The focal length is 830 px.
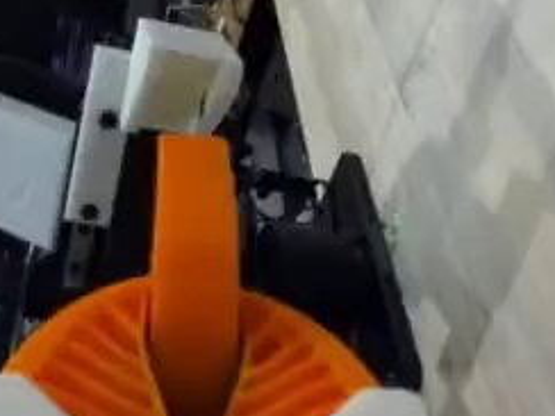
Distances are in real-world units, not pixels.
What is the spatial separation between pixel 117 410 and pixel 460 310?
284 millimetres

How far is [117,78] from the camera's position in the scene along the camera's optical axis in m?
0.321

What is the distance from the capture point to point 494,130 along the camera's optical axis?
41.6 centimetres

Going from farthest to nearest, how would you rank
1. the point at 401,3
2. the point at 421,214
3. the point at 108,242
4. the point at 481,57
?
the point at 401,3, the point at 421,214, the point at 481,57, the point at 108,242

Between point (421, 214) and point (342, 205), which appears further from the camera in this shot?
point (342, 205)

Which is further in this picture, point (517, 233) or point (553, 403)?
point (517, 233)

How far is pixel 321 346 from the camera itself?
0.571 ft

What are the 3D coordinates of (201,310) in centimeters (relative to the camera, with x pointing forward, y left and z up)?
(17.2, 1.6, -2.1)

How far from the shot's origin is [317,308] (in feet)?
1.585

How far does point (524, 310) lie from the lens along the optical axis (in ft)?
1.190

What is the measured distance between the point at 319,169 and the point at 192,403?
0.493m

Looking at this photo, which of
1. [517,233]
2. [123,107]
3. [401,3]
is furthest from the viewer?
[401,3]

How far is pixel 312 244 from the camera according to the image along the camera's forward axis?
492 millimetres

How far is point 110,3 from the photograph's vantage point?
1985 mm

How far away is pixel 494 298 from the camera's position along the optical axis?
1.273 feet

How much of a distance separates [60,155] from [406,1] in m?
0.281

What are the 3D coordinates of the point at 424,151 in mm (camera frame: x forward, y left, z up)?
(484, -81, 32)

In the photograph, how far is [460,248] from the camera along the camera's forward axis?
426mm

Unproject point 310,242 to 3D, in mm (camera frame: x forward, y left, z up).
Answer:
(493, -18, -20)

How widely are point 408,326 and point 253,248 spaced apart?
0.331ft

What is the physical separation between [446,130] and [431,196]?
1.43 inches

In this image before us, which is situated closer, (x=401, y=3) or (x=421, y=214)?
(x=421, y=214)

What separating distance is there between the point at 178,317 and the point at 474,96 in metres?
0.304
